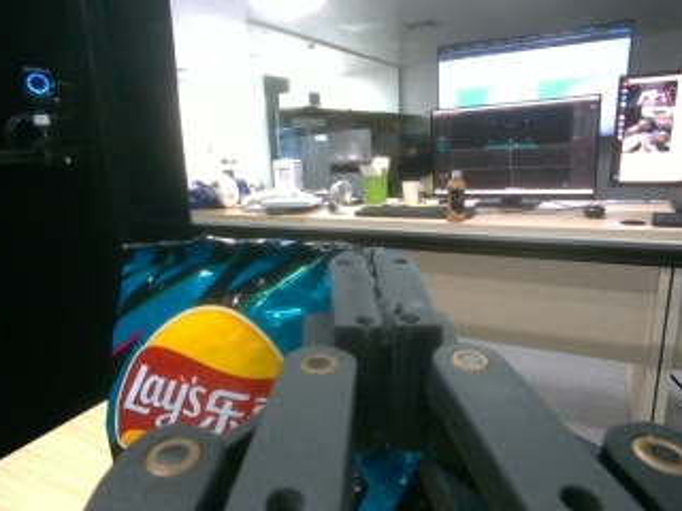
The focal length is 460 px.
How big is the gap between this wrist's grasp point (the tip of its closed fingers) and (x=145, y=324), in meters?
0.071

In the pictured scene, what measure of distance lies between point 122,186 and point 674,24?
389.2cm

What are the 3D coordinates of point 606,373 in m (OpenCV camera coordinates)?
(1.120, 0.500, 1.987)

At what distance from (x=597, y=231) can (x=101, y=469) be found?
1.162 meters

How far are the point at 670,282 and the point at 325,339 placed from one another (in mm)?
1532

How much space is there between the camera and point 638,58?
350.1cm

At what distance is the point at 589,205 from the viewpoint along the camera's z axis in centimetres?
160.1

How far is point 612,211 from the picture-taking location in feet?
5.063

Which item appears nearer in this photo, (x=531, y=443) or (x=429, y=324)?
(x=531, y=443)

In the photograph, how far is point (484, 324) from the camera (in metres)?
1.573

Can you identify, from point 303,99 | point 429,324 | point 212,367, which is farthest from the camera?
point 303,99

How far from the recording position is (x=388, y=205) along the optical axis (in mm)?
1848

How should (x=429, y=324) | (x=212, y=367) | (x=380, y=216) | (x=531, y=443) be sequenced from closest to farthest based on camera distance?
(x=531, y=443), (x=429, y=324), (x=212, y=367), (x=380, y=216)

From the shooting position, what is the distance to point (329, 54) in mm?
4470

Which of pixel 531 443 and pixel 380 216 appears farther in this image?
pixel 380 216

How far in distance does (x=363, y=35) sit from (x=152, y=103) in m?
3.377

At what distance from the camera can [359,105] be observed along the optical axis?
177.62 inches

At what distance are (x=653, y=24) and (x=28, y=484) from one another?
4357 mm

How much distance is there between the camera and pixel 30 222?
1.295 meters

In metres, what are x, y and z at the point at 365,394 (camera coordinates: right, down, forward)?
(0.004, 0.025, 0.082)

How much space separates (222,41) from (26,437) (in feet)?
12.065

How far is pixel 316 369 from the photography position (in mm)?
71

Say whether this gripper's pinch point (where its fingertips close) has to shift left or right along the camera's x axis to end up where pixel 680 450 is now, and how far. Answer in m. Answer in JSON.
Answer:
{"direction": "right", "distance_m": 0.035}

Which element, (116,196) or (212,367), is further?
(116,196)

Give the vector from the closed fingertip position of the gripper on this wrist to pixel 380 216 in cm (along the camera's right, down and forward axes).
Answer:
(13.2, -14.6, 153.2)

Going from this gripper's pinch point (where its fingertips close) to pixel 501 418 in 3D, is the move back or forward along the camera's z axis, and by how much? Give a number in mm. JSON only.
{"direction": "back", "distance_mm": 53}

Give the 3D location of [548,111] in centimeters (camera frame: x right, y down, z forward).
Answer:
(72.2, -50.1, 163.3)
